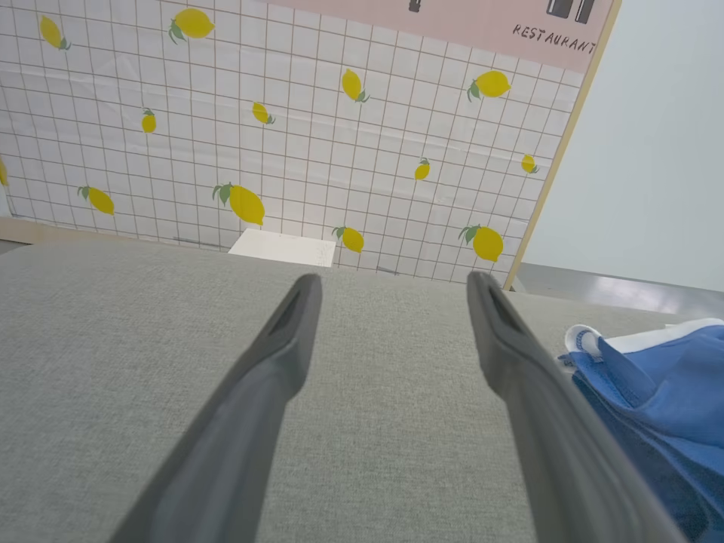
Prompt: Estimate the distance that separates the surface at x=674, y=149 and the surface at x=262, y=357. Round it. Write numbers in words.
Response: forty-nine inches

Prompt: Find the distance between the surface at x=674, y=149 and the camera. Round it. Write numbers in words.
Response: thirty-six inches

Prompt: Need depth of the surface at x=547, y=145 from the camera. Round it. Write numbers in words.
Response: thirty inches

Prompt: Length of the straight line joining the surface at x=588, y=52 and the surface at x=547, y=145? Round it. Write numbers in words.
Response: seven inches

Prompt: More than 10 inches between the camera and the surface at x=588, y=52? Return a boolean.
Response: true

